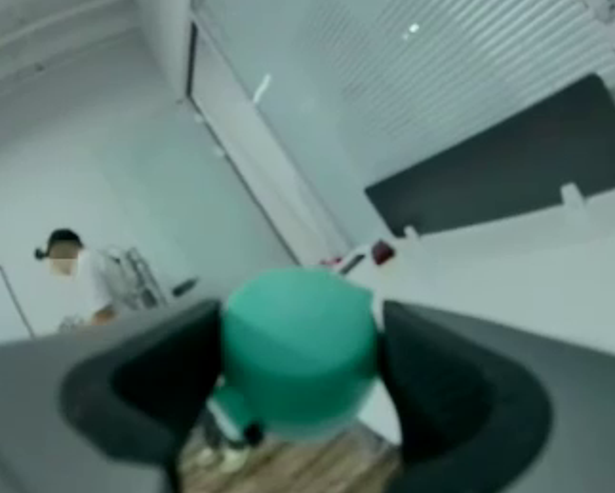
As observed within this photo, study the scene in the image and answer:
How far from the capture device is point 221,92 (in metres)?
1.734

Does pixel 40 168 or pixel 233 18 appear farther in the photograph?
pixel 40 168

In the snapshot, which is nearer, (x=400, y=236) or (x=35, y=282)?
(x=400, y=236)

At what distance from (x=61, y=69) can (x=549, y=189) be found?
352.5cm

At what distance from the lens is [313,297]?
0.343ft

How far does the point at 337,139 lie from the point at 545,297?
2.762 feet

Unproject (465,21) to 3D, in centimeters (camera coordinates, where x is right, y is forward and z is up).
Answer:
(36.3, 45.5, 46.7)

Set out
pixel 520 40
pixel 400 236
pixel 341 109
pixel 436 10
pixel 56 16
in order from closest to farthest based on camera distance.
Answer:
pixel 520 40 < pixel 436 10 < pixel 341 109 < pixel 400 236 < pixel 56 16

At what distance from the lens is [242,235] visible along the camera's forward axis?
2.270 metres

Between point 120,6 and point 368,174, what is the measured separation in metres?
2.878

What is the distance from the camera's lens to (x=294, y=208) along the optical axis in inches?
108.13

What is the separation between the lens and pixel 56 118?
1.839 meters

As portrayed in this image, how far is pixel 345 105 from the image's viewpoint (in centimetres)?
89.5

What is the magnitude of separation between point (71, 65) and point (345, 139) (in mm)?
2864

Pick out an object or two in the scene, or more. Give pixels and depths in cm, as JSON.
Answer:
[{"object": "lid", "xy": [294, 351], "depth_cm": 9.2}]

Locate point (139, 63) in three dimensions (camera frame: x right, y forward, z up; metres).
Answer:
(-1.651, 2.115, 1.686)

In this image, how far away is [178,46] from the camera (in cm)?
162.5

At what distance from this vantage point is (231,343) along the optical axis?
9.6 cm
